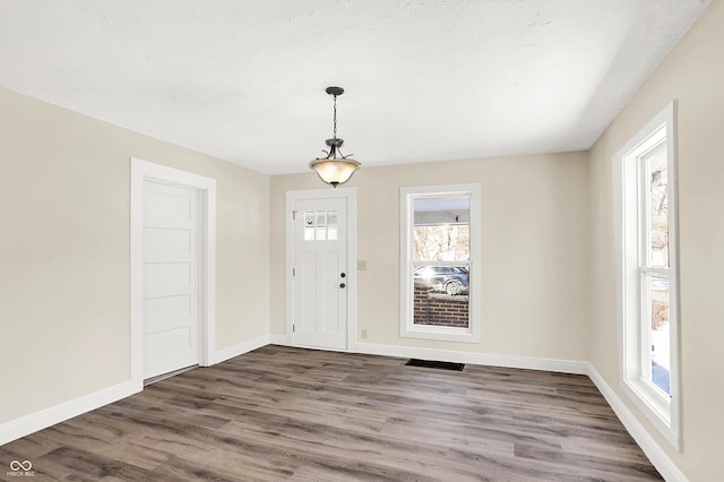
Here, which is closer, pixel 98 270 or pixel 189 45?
pixel 189 45

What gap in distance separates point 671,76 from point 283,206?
178 inches

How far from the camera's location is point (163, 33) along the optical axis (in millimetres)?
2062

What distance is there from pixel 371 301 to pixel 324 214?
4.47ft

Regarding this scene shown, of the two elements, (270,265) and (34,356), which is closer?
(34,356)

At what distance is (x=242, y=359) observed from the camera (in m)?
4.93

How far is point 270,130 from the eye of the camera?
3709 mm

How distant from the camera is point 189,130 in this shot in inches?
146

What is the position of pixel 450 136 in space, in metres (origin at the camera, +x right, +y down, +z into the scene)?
(0.87, -1.03, 3.88)

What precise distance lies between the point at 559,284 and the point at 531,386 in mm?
1216

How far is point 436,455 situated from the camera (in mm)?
2627

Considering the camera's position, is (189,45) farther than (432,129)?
No

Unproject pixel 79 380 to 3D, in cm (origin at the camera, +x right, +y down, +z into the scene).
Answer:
(-230, 114, 323)

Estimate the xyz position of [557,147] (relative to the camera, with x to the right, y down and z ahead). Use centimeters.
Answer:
(211, -101, 428)

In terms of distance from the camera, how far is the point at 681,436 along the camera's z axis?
6.98 ft

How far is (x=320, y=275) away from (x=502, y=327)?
2.44 m

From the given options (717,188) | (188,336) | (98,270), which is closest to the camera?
(717,188)

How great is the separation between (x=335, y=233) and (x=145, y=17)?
3.70 metres

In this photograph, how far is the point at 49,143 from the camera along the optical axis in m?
3.03

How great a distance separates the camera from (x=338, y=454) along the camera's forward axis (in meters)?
2.64

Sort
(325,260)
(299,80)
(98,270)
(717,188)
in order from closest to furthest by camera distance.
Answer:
(717,188) → (299,80) → (98,270) → (325,260)

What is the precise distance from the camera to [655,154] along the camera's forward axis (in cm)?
280

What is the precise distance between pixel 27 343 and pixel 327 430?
89.7 inches
